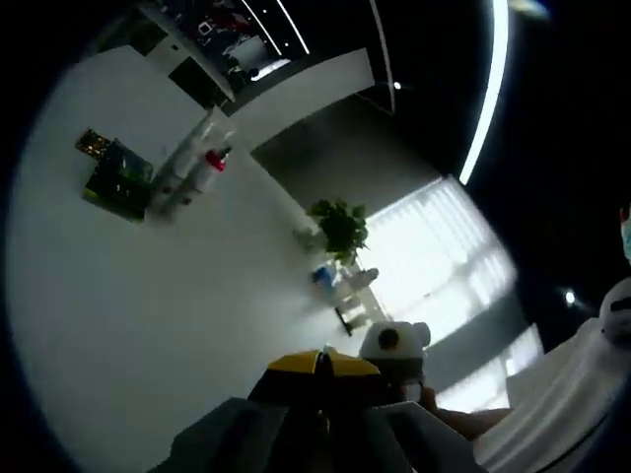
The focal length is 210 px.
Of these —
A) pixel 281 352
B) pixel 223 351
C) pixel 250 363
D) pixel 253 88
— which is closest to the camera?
pixel 223 351

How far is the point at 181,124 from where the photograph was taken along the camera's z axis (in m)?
0.432

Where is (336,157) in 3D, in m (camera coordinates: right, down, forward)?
(0.166, -1.448, 2.773)

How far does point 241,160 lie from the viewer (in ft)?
2.706

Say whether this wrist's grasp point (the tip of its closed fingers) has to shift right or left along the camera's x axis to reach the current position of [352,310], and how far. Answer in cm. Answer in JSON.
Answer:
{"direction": "right", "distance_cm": 16.7}

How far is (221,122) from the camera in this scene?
235 mm

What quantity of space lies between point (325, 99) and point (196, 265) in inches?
111.44

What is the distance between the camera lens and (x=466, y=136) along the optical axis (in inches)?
73.77

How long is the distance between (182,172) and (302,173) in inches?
111.25

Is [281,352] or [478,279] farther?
[478,279]

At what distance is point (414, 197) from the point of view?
2.444 metres

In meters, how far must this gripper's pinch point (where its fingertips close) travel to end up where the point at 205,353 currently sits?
0.209

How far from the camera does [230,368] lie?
255mm

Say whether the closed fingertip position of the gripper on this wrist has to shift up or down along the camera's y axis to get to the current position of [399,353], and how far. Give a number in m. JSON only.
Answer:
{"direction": "down", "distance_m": 0.055}

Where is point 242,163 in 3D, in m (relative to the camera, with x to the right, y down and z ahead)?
(-0.373, -0.423, 0.815)

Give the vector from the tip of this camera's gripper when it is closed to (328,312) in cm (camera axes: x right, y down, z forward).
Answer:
(1.8, 18.1, 72.5)

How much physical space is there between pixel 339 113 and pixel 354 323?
335.4cm

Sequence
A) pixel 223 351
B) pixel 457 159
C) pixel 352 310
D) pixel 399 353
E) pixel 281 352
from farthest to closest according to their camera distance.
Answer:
pixel 457 159 → pixel 352 310 → pixel 281 352 → pixel 223 351 → pixel 399 353

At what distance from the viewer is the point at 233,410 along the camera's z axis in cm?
5.0

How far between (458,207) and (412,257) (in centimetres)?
97.3

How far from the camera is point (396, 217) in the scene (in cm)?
245.8

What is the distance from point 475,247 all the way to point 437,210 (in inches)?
27.70

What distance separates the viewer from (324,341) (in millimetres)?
636

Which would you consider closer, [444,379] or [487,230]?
[444,379]

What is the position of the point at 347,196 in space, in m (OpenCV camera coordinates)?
(0.292, -0.794, 2.642)

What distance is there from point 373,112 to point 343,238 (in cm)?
297.6

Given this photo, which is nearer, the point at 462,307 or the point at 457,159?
the point at 462,307
